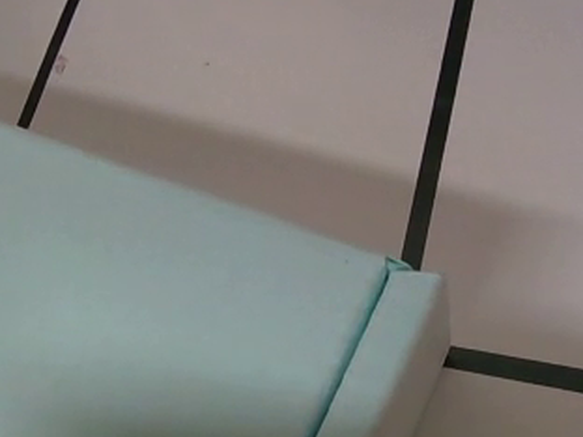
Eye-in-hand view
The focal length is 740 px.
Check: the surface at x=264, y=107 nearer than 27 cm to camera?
yes
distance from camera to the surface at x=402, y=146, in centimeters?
The surface at x=402, y=146 sits about 15.0 cm away.
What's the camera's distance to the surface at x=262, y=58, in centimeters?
16.8 cm.
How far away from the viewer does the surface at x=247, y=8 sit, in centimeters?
17.6 cm.
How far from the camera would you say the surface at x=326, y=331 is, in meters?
Estimated at 0.094 m.
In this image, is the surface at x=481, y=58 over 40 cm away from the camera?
no
